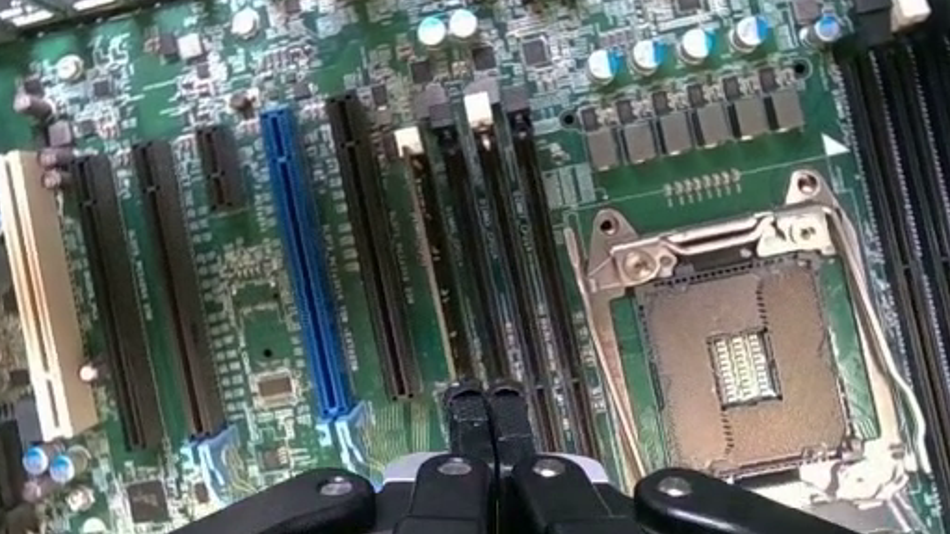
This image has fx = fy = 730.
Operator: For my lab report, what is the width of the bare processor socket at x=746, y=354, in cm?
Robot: Approximately 4.8 centimeters.
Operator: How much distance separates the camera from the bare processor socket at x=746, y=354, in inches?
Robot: About 8.1 inches from the camera.
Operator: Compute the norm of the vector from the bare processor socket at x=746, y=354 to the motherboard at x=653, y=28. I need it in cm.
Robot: My estimate is 9.6 centimeters.
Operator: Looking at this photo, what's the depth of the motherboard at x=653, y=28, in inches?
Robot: That's 8.3 inches.
